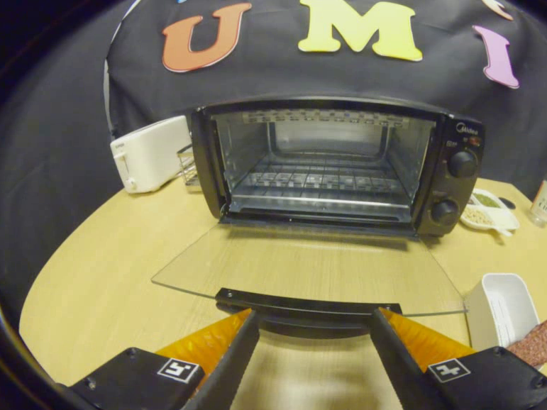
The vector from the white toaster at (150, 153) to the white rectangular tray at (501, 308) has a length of 707 mm.
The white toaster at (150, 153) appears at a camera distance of 470 mm.
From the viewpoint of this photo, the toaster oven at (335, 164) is 450 mm away.
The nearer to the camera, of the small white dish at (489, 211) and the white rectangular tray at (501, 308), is the white rectangular tray.
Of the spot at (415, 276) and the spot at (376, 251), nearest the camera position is the spot at (415, 276).
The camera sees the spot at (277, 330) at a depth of 155 mm.
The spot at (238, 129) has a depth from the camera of 329 mm.
